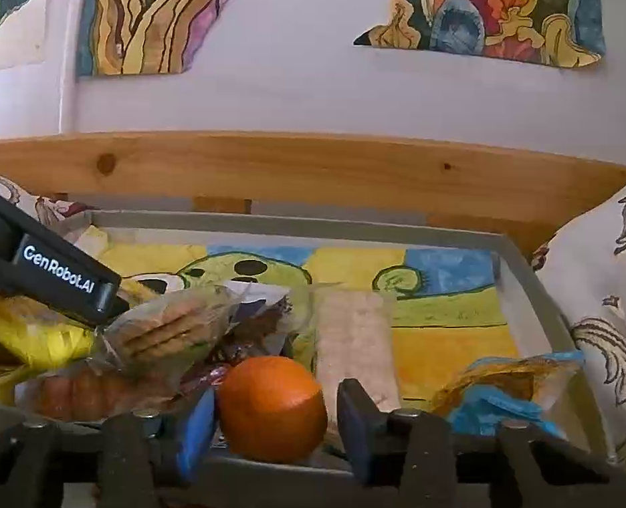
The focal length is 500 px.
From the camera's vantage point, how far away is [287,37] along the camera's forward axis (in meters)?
0.434

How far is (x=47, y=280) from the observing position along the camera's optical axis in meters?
0.133

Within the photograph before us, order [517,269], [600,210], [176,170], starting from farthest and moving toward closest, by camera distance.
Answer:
[176,170]
[517,269]
[600,210]

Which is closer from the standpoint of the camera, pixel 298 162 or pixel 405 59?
pixel 298 162

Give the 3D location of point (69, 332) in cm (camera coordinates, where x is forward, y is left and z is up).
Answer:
(20.2, 10.8, -3.4)

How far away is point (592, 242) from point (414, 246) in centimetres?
14.2

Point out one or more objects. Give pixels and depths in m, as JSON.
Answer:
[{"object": "round orange tangerine", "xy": [273, 408], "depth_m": 0.128}, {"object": "pale oblong rice-cracker bar", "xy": [353, 341], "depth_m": 0.221}]

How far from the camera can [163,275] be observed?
360 millimetres

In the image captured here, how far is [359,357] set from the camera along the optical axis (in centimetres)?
20.7

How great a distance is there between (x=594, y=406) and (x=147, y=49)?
47.5 cm

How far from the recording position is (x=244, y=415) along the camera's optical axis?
0.424ft

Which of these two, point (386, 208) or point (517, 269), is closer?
point (517, 269)

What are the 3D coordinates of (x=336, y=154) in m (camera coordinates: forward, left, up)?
(0.377, -0.018, 0.076)

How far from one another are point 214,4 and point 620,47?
39.4 cm

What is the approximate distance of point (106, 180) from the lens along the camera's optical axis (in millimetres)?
409

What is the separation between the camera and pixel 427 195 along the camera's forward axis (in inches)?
14.60

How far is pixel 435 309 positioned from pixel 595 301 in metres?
0.111

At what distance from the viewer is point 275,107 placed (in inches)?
17.60
